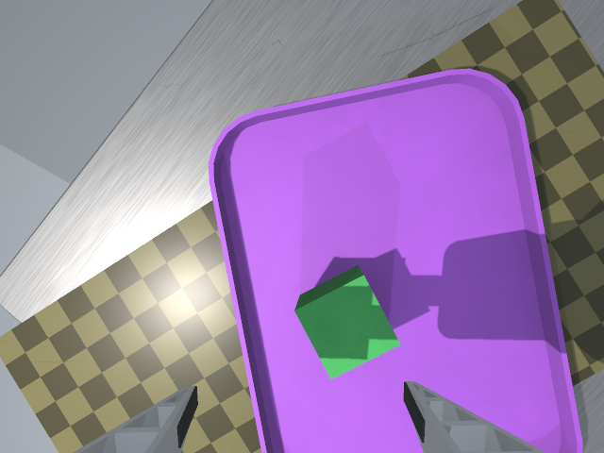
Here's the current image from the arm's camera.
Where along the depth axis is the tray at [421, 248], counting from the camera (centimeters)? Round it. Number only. 22
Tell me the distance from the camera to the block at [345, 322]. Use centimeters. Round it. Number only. 19
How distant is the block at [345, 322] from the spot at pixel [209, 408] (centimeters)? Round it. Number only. 11
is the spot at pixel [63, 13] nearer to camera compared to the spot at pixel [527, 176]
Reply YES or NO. NO
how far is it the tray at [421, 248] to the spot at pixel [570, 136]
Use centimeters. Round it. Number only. 10
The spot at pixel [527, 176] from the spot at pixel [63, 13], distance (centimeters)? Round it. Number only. 141
